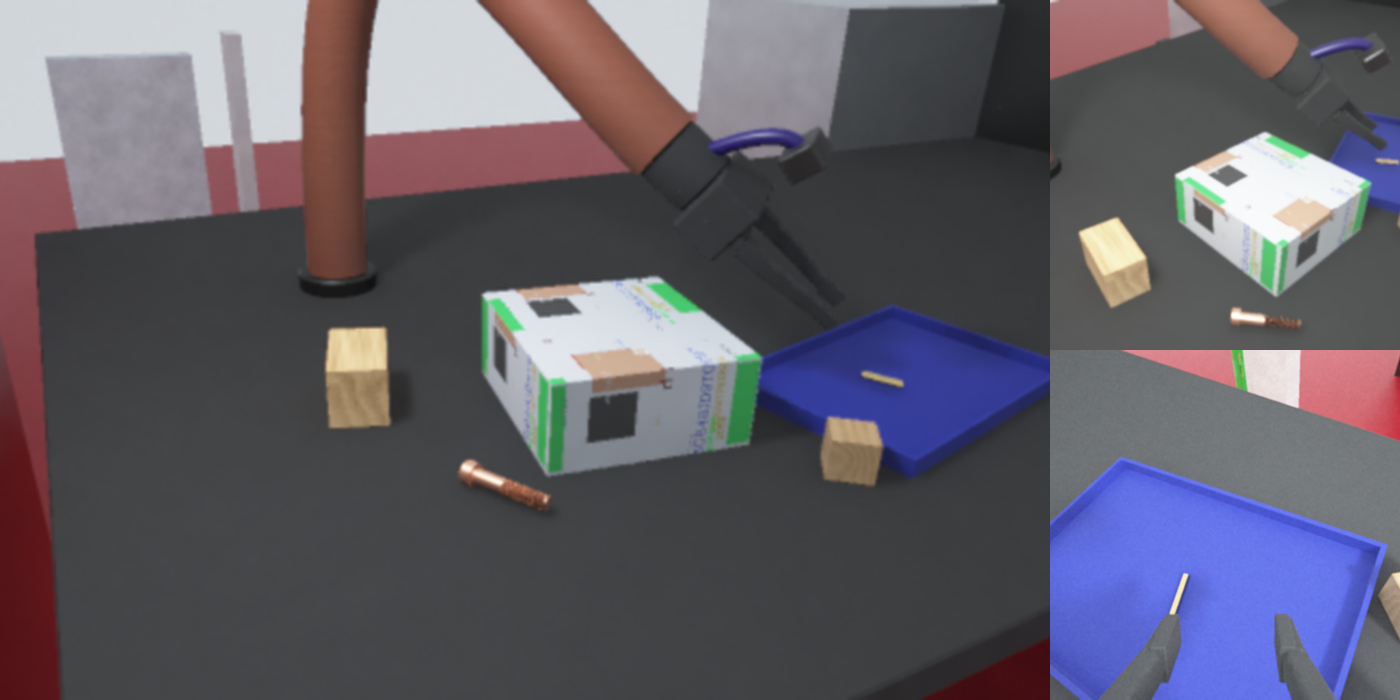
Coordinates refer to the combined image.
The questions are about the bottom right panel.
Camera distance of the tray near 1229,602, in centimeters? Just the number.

21.9

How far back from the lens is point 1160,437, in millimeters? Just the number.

371

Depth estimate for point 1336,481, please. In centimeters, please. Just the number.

27.5

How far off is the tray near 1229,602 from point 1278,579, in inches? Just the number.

1.7

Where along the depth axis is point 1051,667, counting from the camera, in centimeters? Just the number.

20.1

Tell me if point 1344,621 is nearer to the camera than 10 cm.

No.

